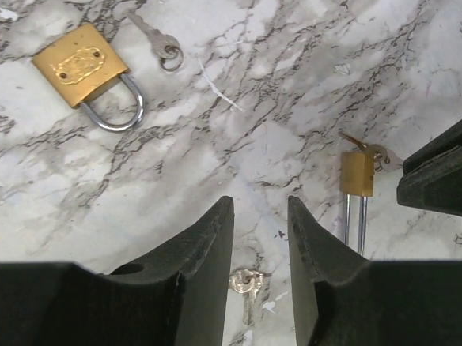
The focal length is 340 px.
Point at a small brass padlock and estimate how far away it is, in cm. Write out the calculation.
Location: (79, 63)
Opposite edges: (69, 104), (121, 60)
Size in pixels = √((121 - 69)² + (104 - 60)²) = 68 px
Actual size ≈ 3.6 cm
Distance from the camera = focal length × actual size / size in pixels = 340 × 3.6 / 68 = 18.0 cm
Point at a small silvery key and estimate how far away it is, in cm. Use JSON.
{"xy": [247, 279], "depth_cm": 21.3}
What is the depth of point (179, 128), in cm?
20.3
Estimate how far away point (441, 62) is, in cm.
24.2
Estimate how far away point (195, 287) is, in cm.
7.3
